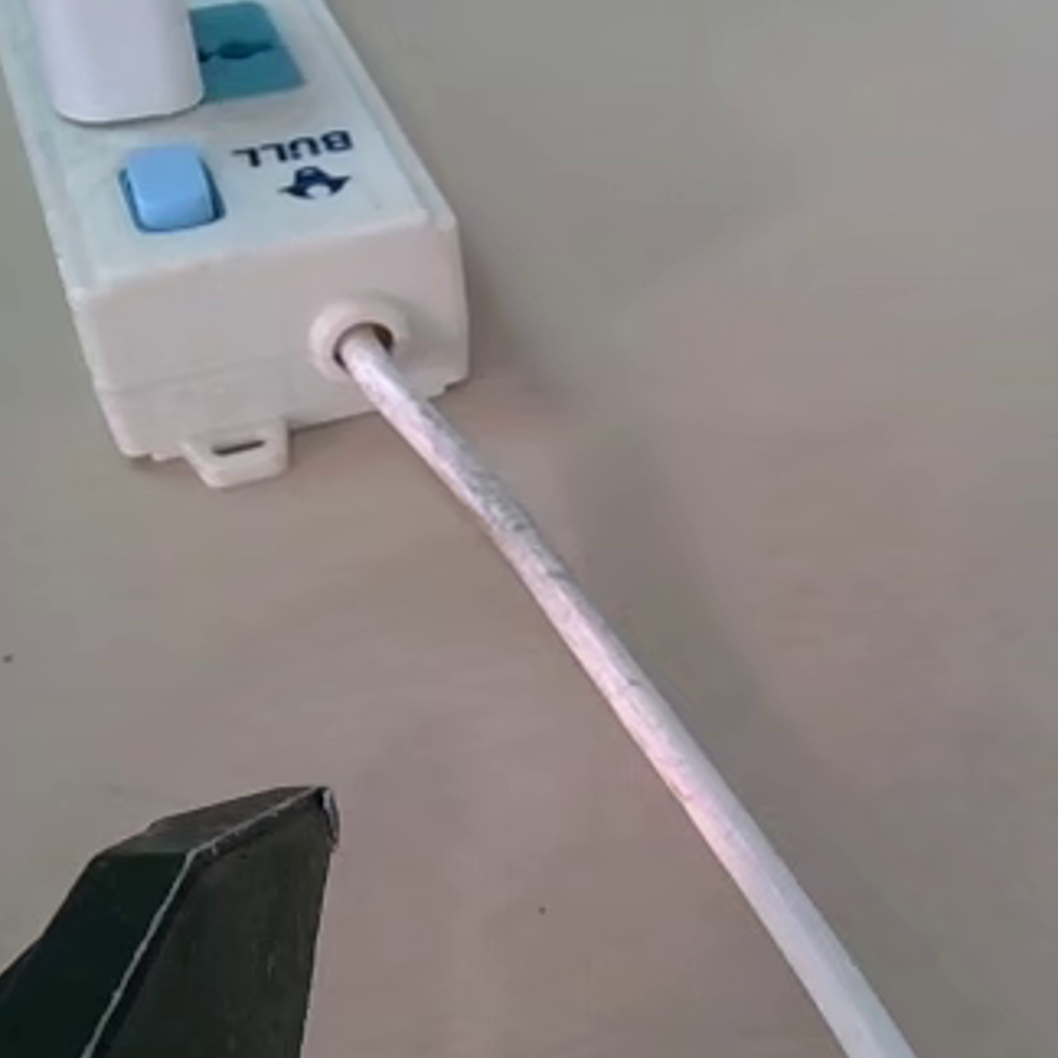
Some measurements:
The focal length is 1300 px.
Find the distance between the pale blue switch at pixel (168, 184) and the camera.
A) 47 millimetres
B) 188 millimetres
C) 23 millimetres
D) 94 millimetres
B) 188 millimetres
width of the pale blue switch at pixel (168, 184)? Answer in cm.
1.2 centimetres
